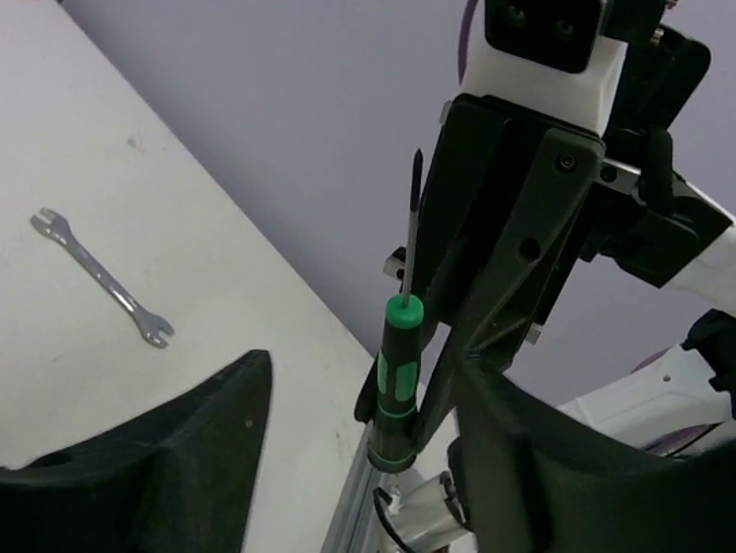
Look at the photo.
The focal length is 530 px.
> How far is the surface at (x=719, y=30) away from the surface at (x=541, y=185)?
roughly 613 mm
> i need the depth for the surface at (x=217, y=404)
roughly 102 mm
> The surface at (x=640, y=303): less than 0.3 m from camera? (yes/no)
no
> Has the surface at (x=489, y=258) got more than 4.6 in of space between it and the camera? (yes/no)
yes
